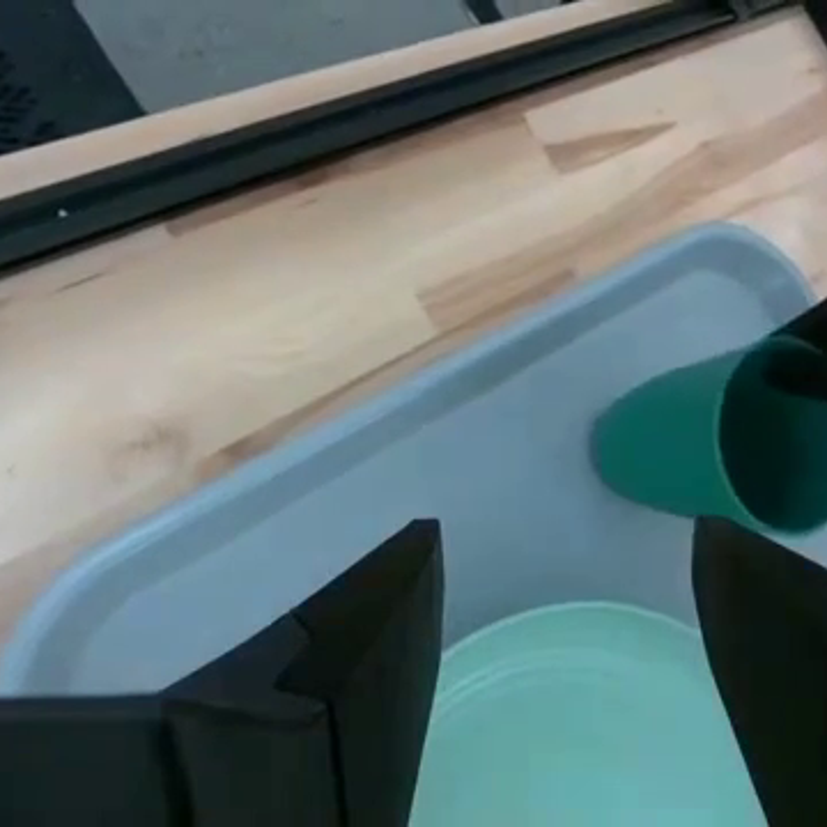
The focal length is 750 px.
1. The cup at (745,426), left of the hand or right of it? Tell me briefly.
To center on the cup at (745,426), the arm must translate right.
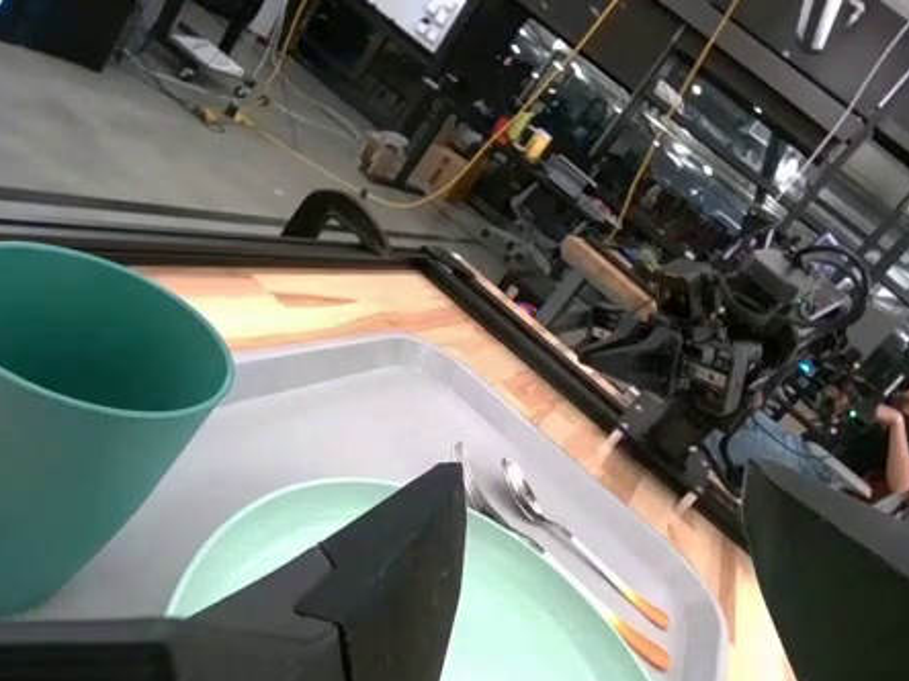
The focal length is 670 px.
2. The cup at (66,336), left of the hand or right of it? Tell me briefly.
To center on the cup at (66,336), the arm must translate left.
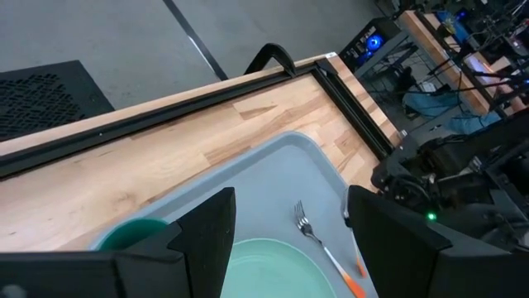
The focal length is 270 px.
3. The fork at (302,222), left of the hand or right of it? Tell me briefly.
To center on the fork at (302,222), the arm must translate right.
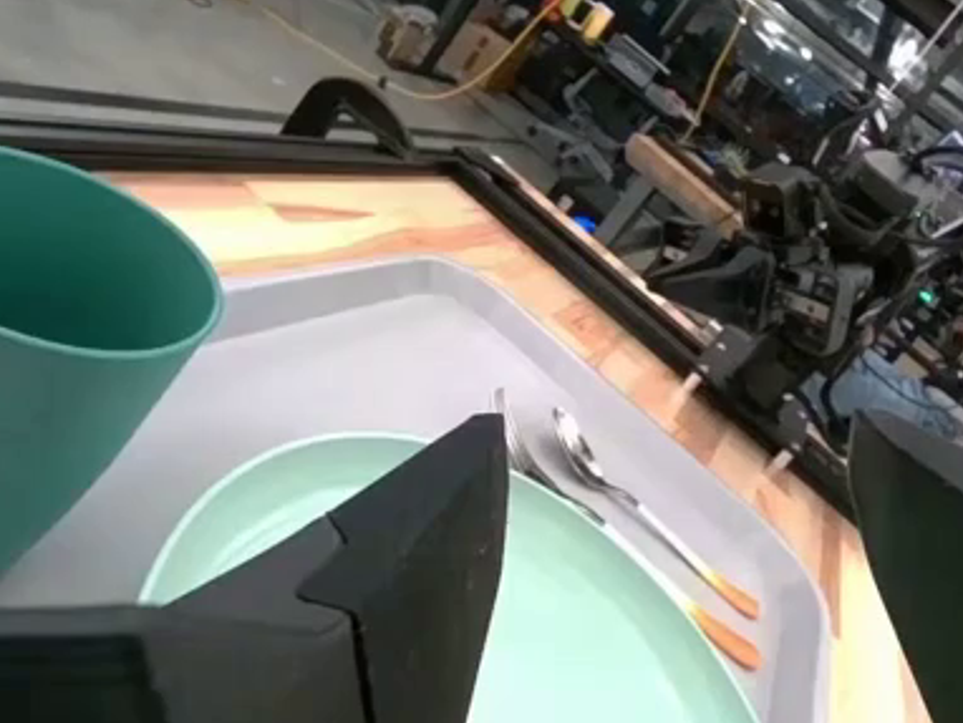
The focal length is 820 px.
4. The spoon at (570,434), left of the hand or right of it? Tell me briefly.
To center on the spoon at (570,434), the arm must translate left.
